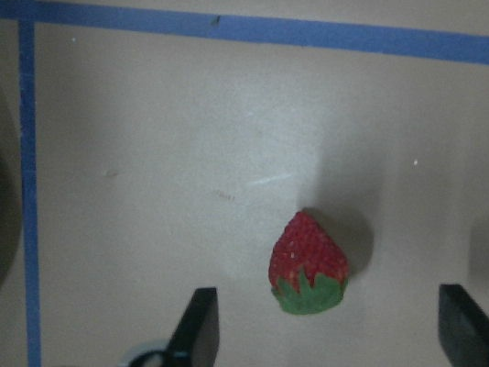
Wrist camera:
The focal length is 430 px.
**Question:** I'm about to grab the strawberry. How wide is it?
**Answer:** 3.0 cm

**Question:** Give me the range from the camera to the strawberry.
**Answer:** 15.4 cm

